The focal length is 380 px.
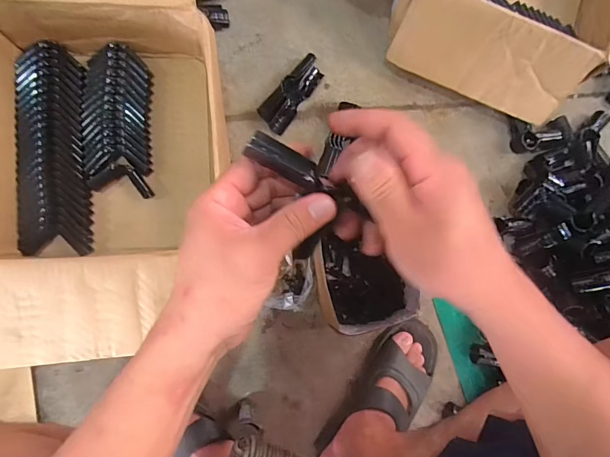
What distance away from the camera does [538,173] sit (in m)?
0.669

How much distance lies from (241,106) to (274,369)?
443 mm

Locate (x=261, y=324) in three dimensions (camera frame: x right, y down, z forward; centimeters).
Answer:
(-7.2, 15.6, 62.2)

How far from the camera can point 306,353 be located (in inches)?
24.83

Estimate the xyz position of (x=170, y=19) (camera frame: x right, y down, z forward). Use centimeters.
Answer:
(-19.6, -30.5, 55.7)

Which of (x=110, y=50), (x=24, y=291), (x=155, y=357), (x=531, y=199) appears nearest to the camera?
(x=155, y=357)

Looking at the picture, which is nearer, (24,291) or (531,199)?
(24,291)

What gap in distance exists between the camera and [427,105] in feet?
2.300

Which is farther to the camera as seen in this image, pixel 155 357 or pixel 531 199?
pixel 531 199

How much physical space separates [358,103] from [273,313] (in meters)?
0.394

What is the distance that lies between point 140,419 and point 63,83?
1.819 feet

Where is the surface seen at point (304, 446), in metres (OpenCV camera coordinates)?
(-0.001, 0.353, 0.618)

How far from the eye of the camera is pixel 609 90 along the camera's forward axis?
0.764m

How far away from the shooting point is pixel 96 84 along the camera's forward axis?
58.3cm

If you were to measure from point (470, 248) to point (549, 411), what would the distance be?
0.131 m

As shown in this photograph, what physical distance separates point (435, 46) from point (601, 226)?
39.5 centimetres

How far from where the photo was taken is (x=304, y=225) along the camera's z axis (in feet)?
0.837

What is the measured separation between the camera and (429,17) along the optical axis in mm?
604

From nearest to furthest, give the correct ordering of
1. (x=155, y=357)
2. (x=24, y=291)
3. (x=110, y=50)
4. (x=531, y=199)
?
(x=155, y=357)
(x=24, y=291)
(x=110, y=50)
(x=531, y=199)

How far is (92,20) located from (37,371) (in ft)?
1.706

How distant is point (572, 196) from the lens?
0.695 metres

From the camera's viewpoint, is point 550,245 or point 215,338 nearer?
point 215,338

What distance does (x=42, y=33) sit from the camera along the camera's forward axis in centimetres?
57.5
